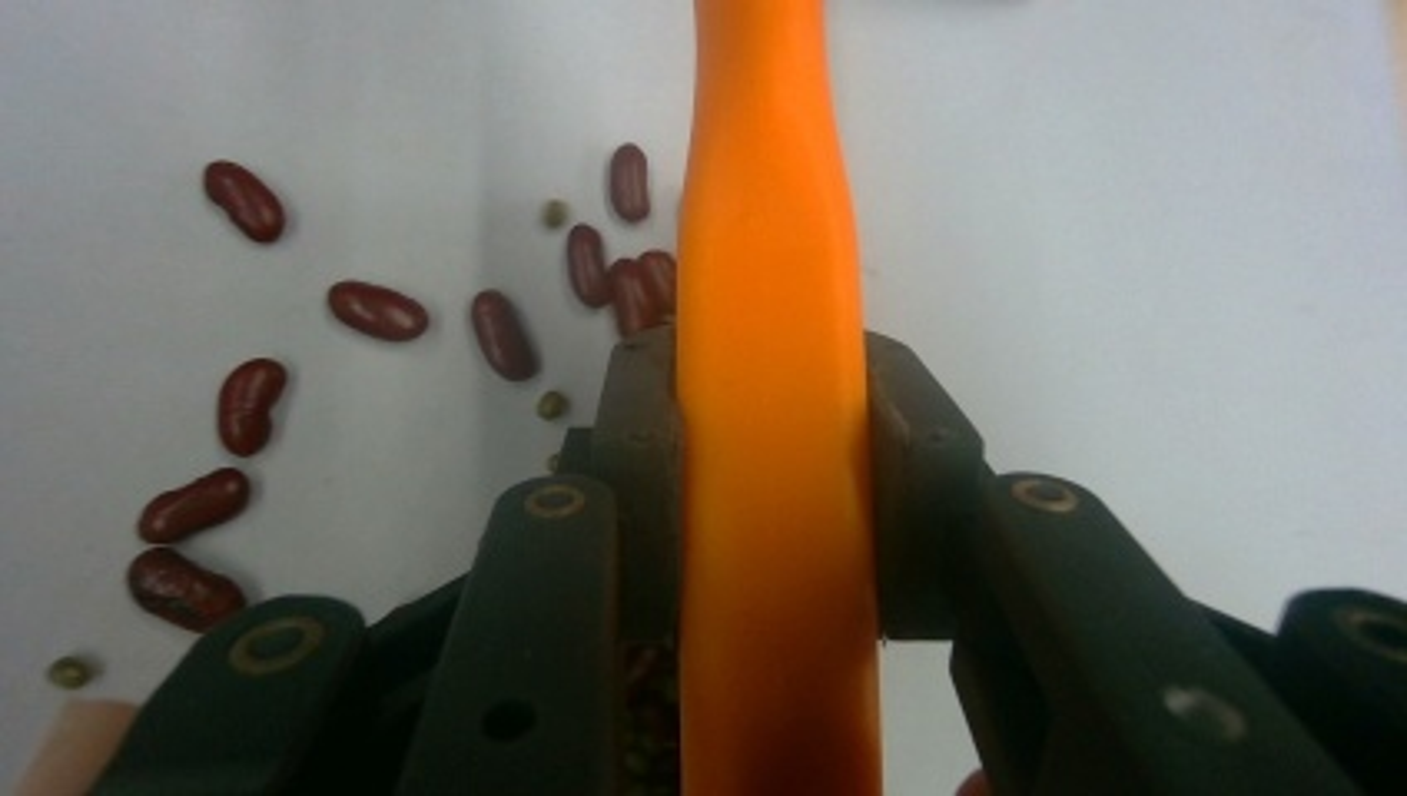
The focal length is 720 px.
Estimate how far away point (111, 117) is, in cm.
11.3
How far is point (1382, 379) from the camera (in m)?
0.24
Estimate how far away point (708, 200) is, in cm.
7.3
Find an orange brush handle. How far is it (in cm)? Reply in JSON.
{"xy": [778, 621], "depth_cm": 6.6}
